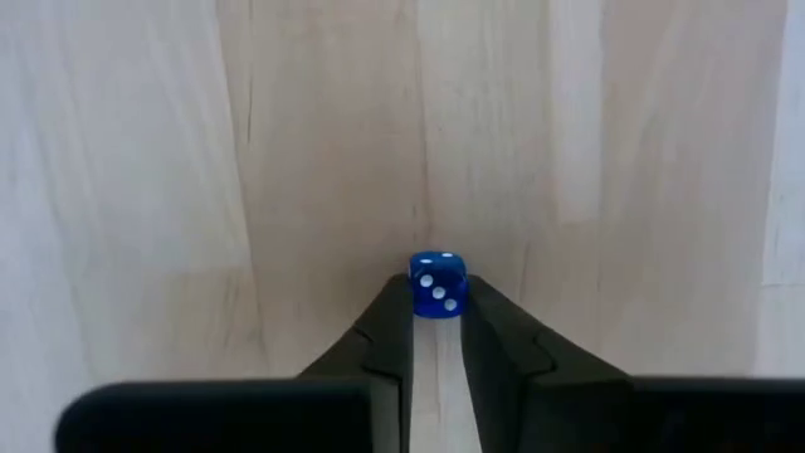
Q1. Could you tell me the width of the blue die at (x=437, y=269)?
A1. Something like 1.3 cm.

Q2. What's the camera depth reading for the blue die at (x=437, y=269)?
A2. About 9.9 cm from the camera.

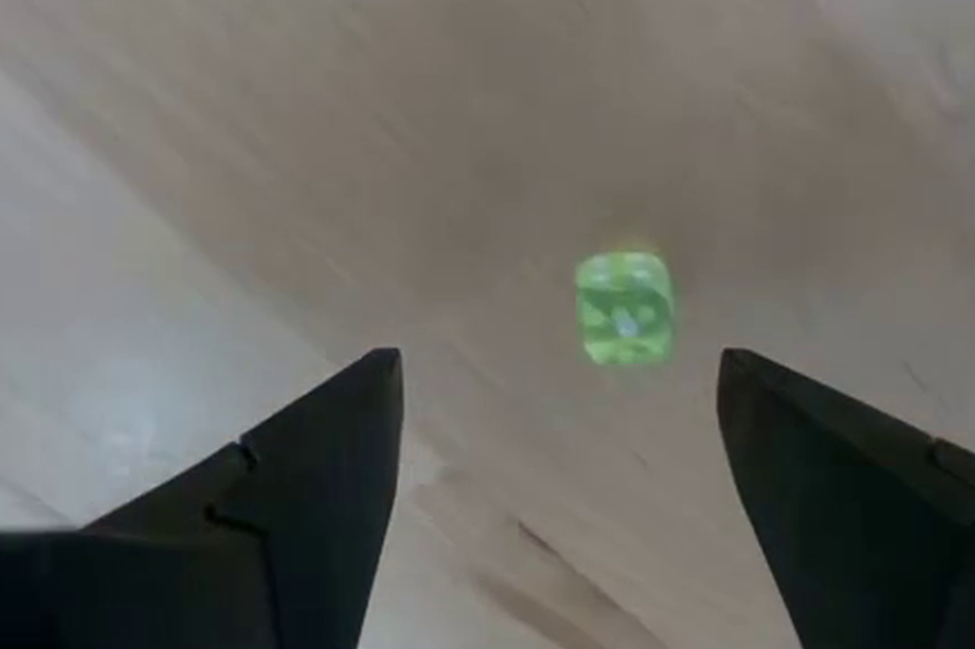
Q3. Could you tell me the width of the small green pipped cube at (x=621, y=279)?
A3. Something like 1.5 cm.

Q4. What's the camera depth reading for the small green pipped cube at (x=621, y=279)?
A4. About 11.4 cm from the camera.

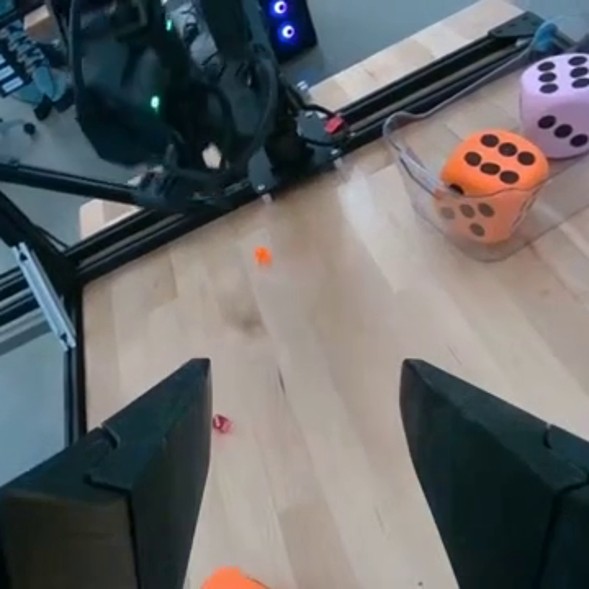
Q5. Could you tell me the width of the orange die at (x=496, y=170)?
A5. Something like 8.9 cm.

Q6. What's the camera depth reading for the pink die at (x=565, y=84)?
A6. About 54.0 cm from the camera.

